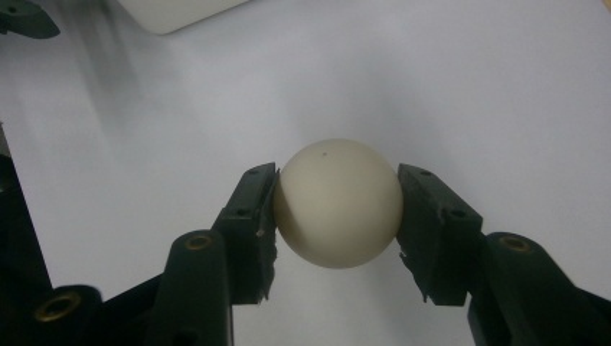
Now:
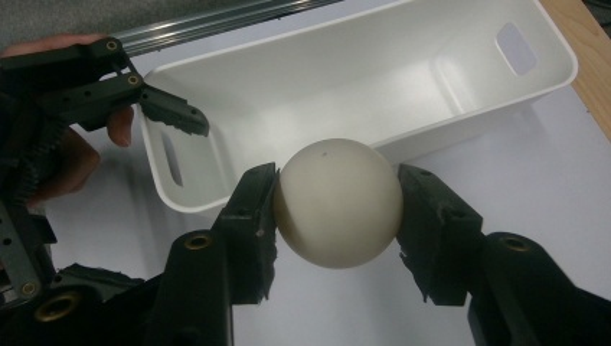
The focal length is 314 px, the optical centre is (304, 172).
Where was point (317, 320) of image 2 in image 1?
[259, 120]
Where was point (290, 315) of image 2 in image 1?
[231, 117]
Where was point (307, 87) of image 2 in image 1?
out of view
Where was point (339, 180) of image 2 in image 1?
moved
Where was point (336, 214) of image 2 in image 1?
moved
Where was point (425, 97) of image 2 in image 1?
out of view
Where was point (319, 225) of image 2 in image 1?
moved
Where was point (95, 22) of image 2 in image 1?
out of view
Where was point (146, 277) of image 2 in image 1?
[87, 96]
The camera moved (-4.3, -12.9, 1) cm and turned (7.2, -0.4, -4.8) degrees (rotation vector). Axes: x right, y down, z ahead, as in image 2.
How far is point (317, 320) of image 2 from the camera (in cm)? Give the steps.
Match in image 1: (259, 120)
Lens distortion: small
Corrected for the turn = (259, 120) rotated by (-7.2, 0.4, 4.8) degrees = (265, 156)
Parallax in y = 156 - 320 = -164 px
Pixels from centre = 156 - 172 = -16 px
Depth = (focal length * move down - pixels from centre * move ahead) / parallax = (314 * (-12.9) - (-16) * 1) / (-164) = (-4050.6 - (-16)) / (-164) = -4034.6 / (-164) = 24.6 cm
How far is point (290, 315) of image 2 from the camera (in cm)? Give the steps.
Match in image 1: (231, 117)
Lens distortion: small
Corrected for the turn = (231, 117) rotated by (-7.2, 0.4, 4.8) degrees = (238, 151)
Parallax in y = 151 - 315 = -164 px
Pixels from centre = 151 - 172 = -21 px
Depth = (focal length * move down - pixels from centre * move ahead) / parallax = (314 * (-12.9) - (-21) * 1) / (-164) = (-4050.6 - (-21)) / (-164) = -4029.6 / (-164) = 24.6 cm
